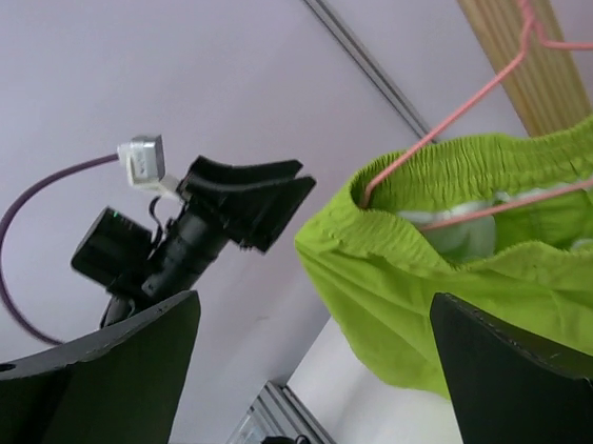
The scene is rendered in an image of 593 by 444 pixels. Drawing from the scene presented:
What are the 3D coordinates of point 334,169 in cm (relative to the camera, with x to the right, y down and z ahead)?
(8.7, -11.8, 94.2)

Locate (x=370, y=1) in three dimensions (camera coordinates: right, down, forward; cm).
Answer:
(14.4, -43.1, 80.7)

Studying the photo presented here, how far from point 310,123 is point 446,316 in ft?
2.62

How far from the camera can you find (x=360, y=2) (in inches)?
32.44

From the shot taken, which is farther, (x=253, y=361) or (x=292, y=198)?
(x=253, y=361)

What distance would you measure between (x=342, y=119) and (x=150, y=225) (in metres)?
0.47

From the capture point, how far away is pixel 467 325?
112mm

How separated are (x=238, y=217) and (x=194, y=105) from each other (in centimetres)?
46.8

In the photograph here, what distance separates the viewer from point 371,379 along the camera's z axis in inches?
30.52

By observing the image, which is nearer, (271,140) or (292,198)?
(292,198)

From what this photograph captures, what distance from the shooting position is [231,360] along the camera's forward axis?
94.2cm

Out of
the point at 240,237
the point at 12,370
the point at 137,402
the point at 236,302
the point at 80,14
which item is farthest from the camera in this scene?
the point at 236,302

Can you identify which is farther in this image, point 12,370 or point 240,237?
point 240,237

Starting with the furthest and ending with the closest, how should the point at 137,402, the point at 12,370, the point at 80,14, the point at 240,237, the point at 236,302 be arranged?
the point at 236,302, the point at 80,14, the point at 240,237, the point at 137,402, the point at 12,370

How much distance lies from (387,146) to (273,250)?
0.37 meters

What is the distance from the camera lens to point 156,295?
0.42m

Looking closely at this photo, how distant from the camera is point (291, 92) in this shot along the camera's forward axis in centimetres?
86.1

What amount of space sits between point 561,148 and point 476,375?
0.732ft

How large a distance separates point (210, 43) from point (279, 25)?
14.5 centimetres

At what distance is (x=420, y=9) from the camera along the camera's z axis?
740mm

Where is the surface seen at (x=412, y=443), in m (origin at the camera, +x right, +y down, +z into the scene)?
(0.188, 0.360, 0.643)

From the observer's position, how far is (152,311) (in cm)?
11.6

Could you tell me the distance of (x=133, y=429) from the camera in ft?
0.32
